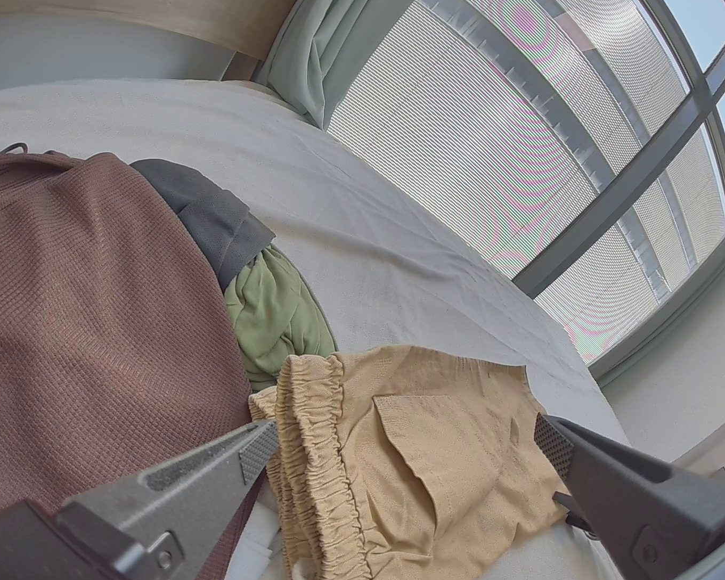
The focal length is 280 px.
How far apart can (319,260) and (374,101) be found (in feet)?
2.976

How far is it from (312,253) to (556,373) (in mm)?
756

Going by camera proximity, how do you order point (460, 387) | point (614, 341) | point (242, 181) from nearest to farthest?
point (460, 387) < point (242, 181) < point (614, 341)

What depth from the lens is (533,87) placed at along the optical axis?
0.833m

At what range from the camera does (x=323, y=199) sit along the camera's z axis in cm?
47.7

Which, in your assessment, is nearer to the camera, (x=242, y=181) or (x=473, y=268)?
(x=242, y=181)

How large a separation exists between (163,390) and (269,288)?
10.9 centimetres

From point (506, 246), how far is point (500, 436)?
1.212 m

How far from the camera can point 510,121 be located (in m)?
0.923

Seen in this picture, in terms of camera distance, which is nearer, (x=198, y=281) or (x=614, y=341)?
(x=198, y=281)

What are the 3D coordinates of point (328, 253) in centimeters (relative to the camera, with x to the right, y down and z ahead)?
(-4.5, -4.8, 37.0)

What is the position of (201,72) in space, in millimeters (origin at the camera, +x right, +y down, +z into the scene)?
(-469, -594, 590)

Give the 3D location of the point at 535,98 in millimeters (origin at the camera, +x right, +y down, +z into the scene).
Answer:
(698, -807, 859)

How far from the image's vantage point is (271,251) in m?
0.262

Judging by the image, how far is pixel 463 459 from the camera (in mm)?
201

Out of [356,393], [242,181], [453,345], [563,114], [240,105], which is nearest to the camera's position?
[356,393]

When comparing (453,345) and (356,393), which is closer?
(356,393)

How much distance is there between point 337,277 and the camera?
346 millimetres

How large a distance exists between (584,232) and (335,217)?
1.334m

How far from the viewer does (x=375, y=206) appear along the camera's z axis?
65.5 cm

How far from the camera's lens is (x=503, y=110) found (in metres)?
0.903

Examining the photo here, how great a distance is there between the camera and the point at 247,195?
336 millimetres

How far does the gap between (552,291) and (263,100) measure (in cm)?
158.2
